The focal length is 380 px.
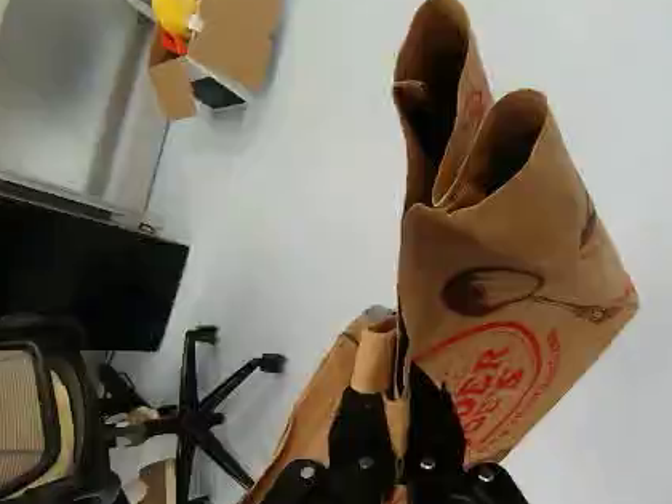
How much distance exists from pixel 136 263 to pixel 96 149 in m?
0.630

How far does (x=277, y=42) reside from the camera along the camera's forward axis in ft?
5.365

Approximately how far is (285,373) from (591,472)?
0.888 meters

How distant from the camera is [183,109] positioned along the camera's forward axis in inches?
61.65

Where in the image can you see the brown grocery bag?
(509,335)

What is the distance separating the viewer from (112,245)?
1.495 m

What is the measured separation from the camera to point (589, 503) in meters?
0.618

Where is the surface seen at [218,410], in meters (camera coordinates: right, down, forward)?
(-0.427, 0.575, 1.398)

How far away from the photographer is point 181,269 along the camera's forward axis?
5.694ft

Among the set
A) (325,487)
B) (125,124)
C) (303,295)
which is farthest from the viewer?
(125,124)

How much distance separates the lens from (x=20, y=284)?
51.12 inches

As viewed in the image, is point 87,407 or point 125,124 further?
point 125,124

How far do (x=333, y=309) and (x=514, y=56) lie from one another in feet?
2.678

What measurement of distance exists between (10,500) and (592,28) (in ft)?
4.698

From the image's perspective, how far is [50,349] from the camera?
0.907m

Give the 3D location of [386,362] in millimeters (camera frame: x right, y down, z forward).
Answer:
(19, 42, 142)

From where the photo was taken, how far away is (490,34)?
102.7cm

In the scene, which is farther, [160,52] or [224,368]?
[160,52]
